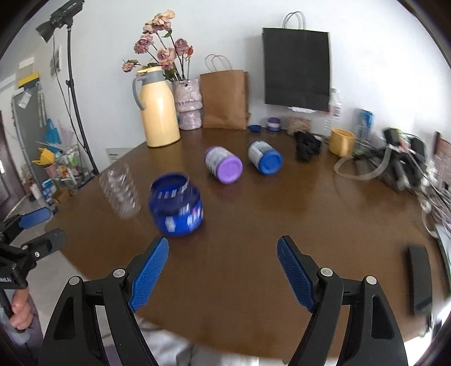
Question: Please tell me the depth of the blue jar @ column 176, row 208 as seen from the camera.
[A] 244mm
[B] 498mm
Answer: A

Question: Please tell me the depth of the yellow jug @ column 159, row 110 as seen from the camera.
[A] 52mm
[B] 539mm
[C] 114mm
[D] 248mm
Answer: B

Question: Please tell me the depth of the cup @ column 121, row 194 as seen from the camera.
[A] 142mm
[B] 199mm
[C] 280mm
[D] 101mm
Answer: C

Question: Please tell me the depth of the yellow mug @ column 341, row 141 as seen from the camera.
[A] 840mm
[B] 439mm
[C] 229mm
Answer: B

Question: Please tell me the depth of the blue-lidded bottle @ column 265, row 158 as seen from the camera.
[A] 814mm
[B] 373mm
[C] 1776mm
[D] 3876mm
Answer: B

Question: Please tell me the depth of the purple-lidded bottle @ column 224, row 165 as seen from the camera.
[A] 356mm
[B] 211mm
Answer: A

